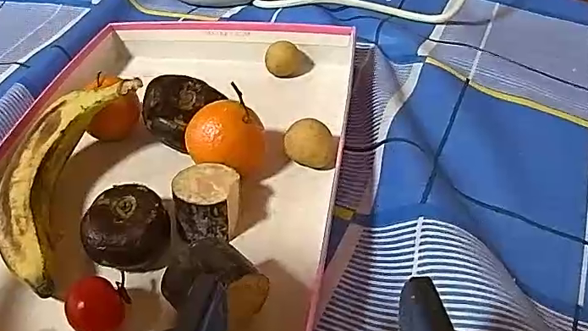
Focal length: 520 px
To pick up the tangerine seen at column 227, row 135, how wide is it across (inches)?
1.5 inches

Range to the tangerine seen at column 227, row 135 (inches)?
10.0 inches

Tell me the distance between the camera and the red cherry tomato. (in inches)
7.5 inches

